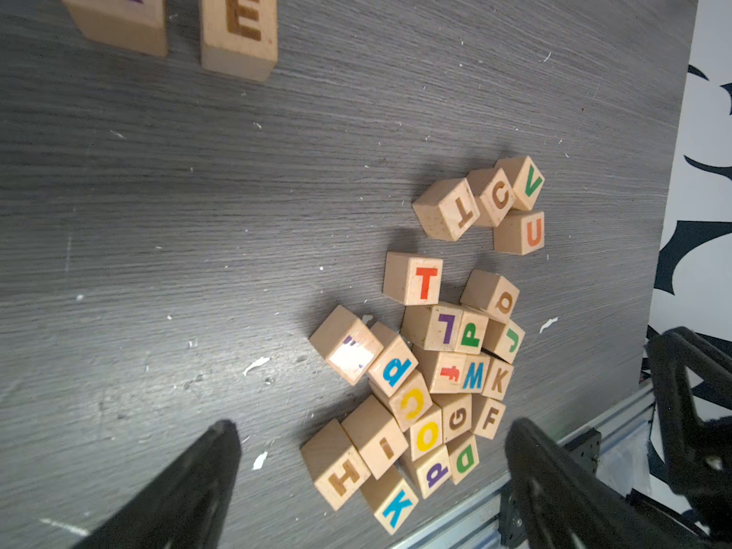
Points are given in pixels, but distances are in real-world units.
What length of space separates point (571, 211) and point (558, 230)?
0.030 m

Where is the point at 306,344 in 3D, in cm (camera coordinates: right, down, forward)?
(-3.8, 4.2, 19.9)

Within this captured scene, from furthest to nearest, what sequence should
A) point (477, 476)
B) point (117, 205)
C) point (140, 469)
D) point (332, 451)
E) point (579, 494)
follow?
point (477, 476), point (332, 451), point (140, 469), point (117, 205), point (579, 494)

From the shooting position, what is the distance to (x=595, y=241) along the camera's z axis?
0.370 meters

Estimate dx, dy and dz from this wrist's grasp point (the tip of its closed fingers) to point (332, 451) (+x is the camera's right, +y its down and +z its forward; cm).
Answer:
(-2.1, 5.6, 9.9)

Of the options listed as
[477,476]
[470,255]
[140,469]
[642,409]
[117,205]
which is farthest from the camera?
[642,409]

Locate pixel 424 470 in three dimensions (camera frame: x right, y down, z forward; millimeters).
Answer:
(43, 134, 228)

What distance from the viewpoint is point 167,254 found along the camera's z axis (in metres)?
0.153

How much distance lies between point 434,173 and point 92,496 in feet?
0.871

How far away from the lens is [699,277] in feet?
1.641

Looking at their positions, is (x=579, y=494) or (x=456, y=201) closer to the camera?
(x=579, y=494)

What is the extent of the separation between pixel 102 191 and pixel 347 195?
12.3 cm

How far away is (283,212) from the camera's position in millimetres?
178

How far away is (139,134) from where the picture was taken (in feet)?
0.456

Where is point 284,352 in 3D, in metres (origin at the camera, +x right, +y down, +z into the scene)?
(-0.050, 0.045, 0.192)

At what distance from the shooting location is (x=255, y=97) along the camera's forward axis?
6.32 inches

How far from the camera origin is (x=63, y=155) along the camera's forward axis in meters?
0.128

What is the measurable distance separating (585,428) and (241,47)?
0.549 metres

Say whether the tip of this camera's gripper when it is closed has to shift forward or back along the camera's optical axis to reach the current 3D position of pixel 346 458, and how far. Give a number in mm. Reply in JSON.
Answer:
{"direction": "forward", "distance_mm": 96}

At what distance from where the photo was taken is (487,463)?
1.059 feet

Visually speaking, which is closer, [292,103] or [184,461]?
[184,461]

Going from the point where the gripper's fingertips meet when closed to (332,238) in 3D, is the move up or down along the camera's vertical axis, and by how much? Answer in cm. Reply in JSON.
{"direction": "up", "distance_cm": 7.0}

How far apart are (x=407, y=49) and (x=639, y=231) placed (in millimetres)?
434

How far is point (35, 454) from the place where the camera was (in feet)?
0.460

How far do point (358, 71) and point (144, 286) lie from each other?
16.5 cm

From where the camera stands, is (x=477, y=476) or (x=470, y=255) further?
(x=477, y=476)

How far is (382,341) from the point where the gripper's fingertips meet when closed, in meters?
0.105
